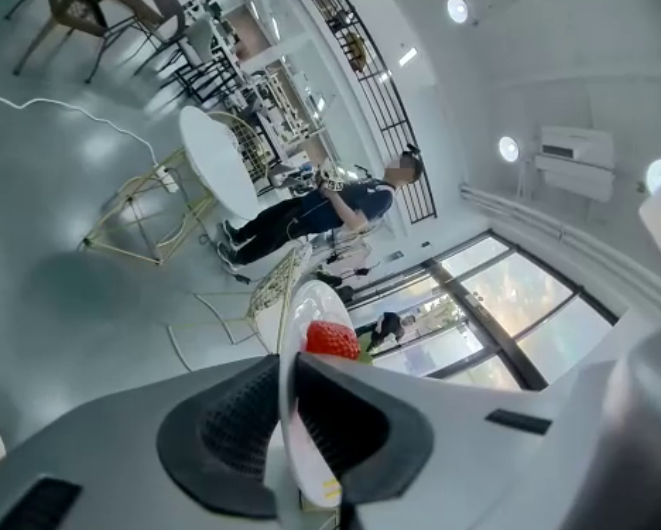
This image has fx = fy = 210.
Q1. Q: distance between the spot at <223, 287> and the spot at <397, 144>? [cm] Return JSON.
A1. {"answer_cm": 513.7}

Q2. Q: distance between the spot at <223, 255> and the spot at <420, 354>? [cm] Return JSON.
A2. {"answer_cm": 331.4}

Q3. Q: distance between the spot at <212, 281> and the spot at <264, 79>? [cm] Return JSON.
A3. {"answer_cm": 500.2}

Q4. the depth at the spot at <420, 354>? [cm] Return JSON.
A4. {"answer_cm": 335.5}

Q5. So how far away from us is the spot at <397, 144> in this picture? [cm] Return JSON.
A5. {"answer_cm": 475.9}

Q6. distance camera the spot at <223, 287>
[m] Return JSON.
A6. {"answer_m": 1.476}

